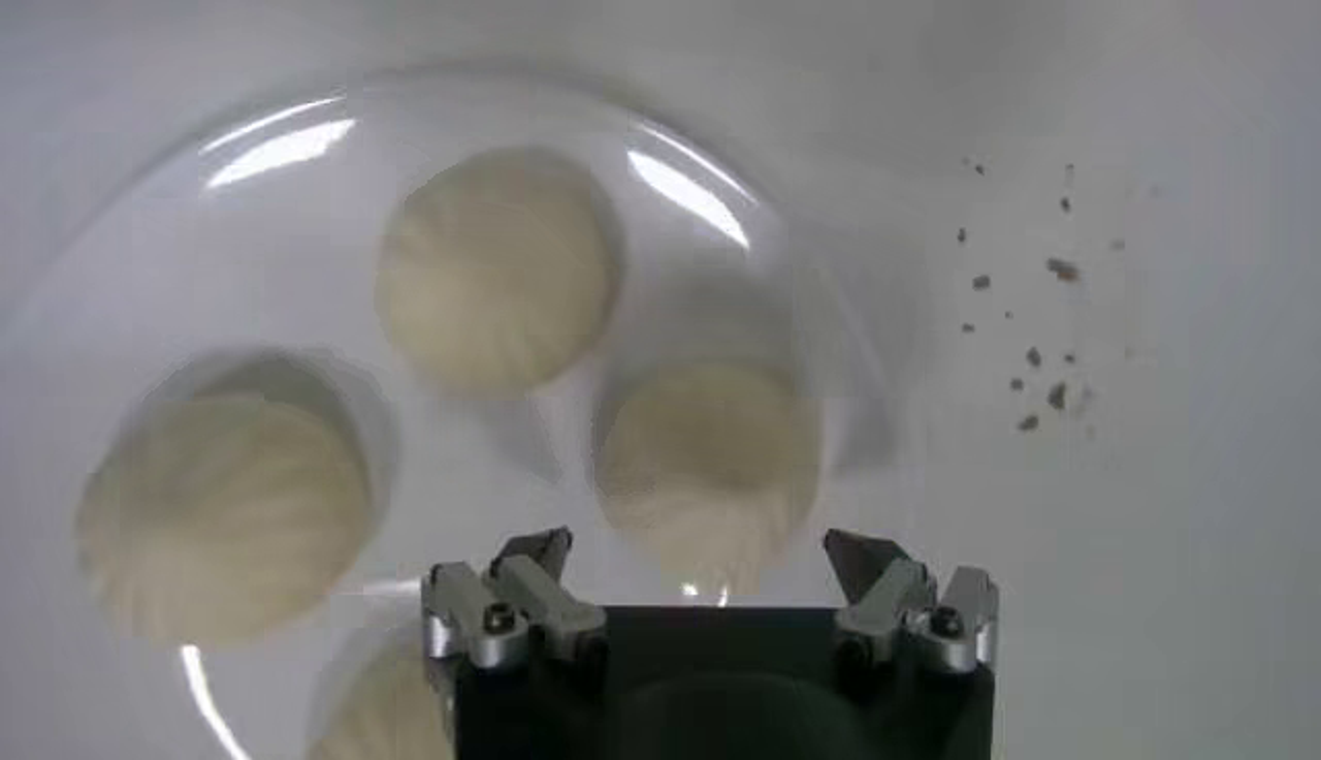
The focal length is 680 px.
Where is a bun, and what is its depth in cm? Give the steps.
Position in the image: (709, 463)
Edges: (646, 551), (775, 374)
Size in pixels = √((775 − 646)² + (551 − 374)²) = 219 px
Physical size ≈ 8.5 cm
Distance = focal length × physical size / size in pixels = 680 × 8.5 / 219 = 26.4 cm
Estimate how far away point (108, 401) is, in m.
0.226
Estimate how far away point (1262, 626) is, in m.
0.306
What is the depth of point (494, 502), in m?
0.255
